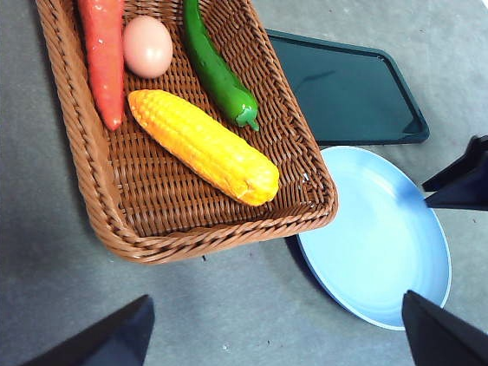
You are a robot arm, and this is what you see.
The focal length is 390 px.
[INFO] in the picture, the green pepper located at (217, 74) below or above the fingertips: above
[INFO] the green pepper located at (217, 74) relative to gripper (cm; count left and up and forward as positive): 6.0, 6.0, 29.1
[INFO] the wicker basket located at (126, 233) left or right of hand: left
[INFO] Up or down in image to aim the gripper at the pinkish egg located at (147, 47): up
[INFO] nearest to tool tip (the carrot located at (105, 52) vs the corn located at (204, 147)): corn
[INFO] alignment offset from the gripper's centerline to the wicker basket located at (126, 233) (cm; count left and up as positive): 9.2, -2.5
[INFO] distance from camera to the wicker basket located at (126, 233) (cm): 23.5
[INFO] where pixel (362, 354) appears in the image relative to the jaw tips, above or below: below
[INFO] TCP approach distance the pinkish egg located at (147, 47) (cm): 25.6
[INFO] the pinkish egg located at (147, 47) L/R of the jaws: left
